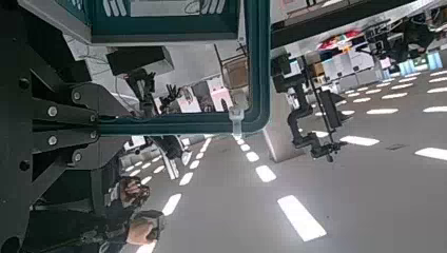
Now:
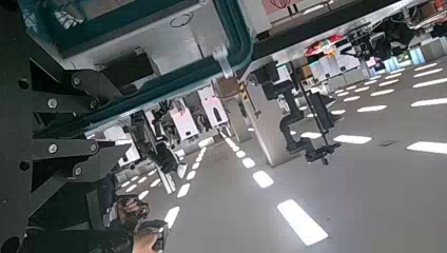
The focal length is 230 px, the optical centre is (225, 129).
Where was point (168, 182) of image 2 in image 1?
[172, 169]
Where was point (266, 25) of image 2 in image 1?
[282, 15]
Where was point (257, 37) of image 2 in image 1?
[273, 27]
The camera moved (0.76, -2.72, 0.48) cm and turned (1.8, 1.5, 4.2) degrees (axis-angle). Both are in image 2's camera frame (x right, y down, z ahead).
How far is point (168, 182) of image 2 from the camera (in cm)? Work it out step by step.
In image 1: (172, 169)
Lens distortion: small
With the camera's turn undone = (172, 169) rotated by (-1.8, -1.5, -4.2) degrees = (169, 181)
Parallax in x = 169 − 168 = 1 px, too small to triangulate
Depth by eye ≈ 252.9 cm
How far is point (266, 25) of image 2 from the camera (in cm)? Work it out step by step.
In image 1: (282, 15)
Lens distortion: small
With the camera's turn undone = (282, 15) rotated by (-1.8, -1.5, -4.2) degrees = (267, 21)
Parallax in y = 21 − 25 = -4 px, too small to triangulate
Depth by eye ≈ 131.6 cm
